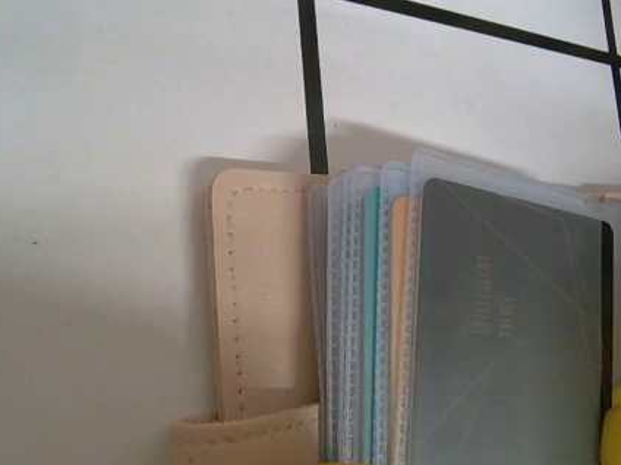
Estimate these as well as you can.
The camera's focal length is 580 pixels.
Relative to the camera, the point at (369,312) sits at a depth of 4 in.
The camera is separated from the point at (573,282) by 5 in.
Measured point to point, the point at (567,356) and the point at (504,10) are 4 in apart.
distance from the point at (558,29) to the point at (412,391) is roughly 5 in
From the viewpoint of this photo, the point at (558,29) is 6 in away.
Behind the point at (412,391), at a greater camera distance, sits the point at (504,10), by 2 in.
